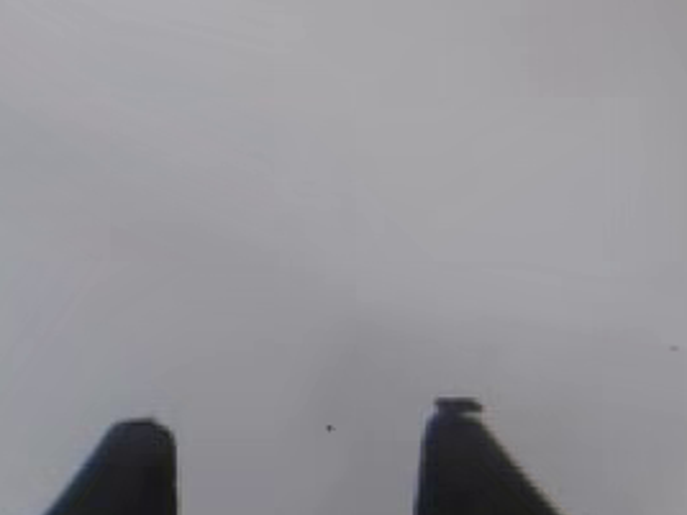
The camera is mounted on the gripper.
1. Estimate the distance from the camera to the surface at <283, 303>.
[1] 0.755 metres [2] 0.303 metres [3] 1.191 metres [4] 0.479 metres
[2] 0.303 metres
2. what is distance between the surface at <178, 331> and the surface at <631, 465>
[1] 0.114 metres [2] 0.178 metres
[1] 0.114 metres
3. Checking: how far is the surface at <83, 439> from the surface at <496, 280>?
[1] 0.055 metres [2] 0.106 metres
[2] 0.106 metres
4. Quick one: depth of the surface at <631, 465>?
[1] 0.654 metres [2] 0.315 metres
[2] 0.315 metres
